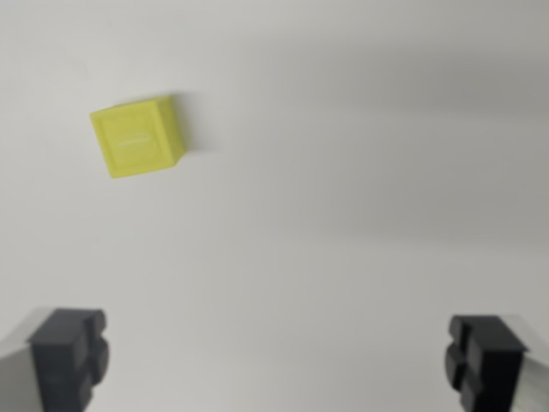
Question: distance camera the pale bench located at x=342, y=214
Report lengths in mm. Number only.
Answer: 433

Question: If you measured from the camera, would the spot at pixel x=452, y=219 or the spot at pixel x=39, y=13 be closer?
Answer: spot at pixel x=39, y=13

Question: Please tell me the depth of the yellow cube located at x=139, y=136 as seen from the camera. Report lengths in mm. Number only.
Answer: 354

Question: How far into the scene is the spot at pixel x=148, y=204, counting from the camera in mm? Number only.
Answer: 423

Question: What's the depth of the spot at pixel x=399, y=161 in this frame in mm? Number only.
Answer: 418

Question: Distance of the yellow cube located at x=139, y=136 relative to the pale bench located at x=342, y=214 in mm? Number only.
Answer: 204

